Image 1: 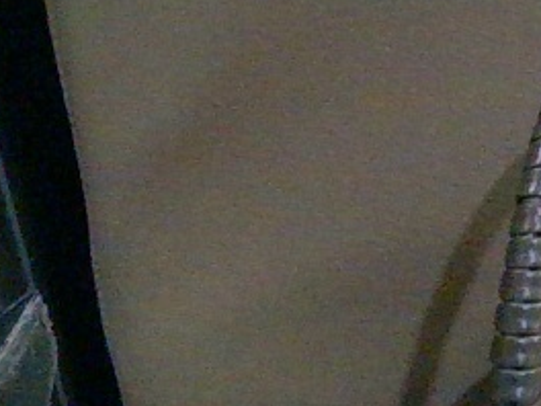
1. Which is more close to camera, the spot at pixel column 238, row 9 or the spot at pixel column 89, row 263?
The spot at pixel column 238, row 9 is closest.
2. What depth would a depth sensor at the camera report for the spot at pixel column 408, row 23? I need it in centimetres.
Depth: 25.9 centimetres.
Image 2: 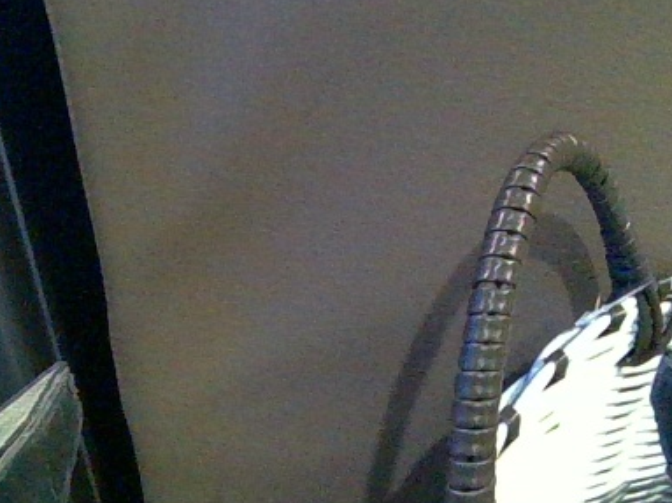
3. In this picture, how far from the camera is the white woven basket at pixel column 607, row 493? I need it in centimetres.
Estimated at 34.8 centimetres.
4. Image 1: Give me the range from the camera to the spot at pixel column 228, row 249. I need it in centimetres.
It's roughly 31.2 centimetres from the lens.
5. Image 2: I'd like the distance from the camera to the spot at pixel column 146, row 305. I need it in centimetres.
Its depth is about 30.1 centimetres.
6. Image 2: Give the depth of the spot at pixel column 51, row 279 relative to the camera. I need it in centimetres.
About 29.9 centimetres from the camera.
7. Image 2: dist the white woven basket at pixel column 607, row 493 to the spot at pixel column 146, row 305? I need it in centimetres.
~23.7 centimetres
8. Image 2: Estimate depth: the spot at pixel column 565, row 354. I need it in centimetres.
The depth is 24.2 centimetres.
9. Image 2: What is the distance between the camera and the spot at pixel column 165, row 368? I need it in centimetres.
31.9 centimetres.
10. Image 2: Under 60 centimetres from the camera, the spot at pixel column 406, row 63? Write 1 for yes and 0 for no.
1
